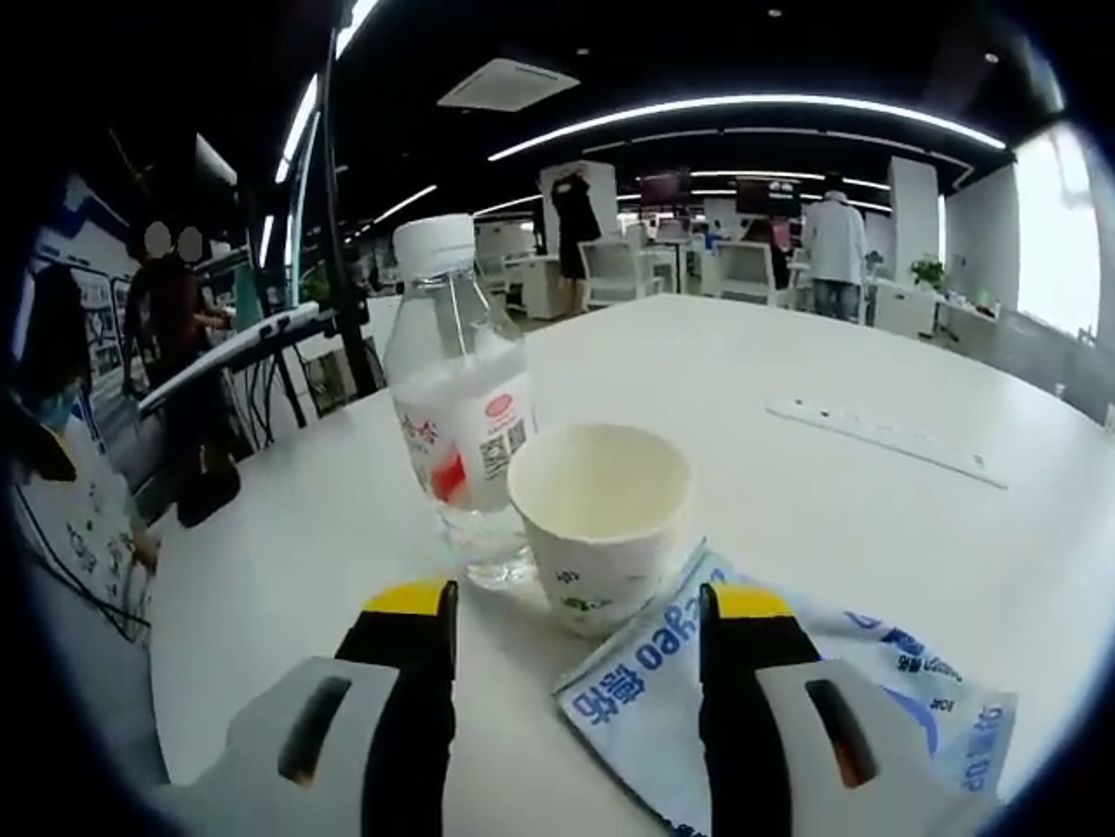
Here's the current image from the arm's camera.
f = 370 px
If this image were mirrored top-to-bottom, would the white power strip at pixel (845, 422) then be to the right or left of the white paper cup?
right
Tapping the white power strip at pixel (845, 422) on its right edge sends it which way, away from the centre or toward the centre of the image?
toward the centre
If you scatter-plot the objects' pixel coordinates on matplotlib's default y-up axes without inverting them, which of the thin white strip at pixel (431, 187) or the white paper cup is plotted lower?
the thin white strip
Would the white paper cup have to move rightward in the image to sit directly above or below the thin white strip at pixel (431, 187)?
no
